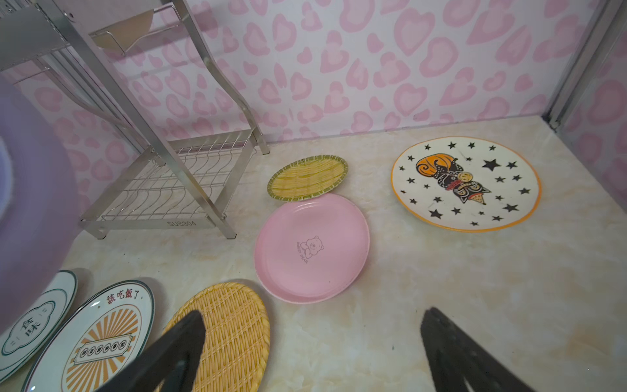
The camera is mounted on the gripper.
Prompt: the depth at the pink plate seen at (312, 247)? [mm]
Response: about 387 millimeters

Prompt: How far from the tips of my gripper is the star plate seen at (466, 183)? [mm]
Response: about 412 millimeters

